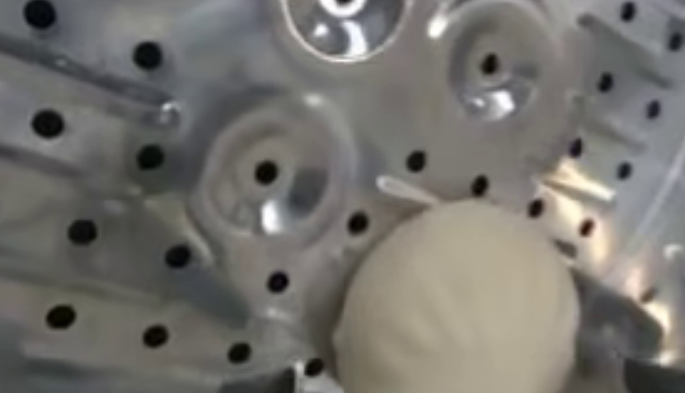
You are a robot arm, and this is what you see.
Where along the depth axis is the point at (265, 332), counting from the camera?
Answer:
Maybe 25 centimeters.
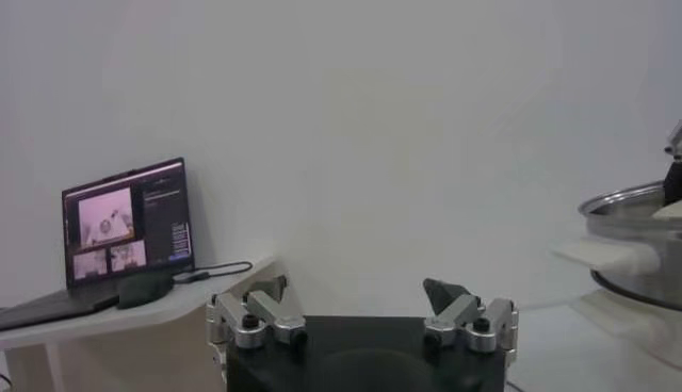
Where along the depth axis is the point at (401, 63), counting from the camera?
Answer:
Maybe 72 centimeters.
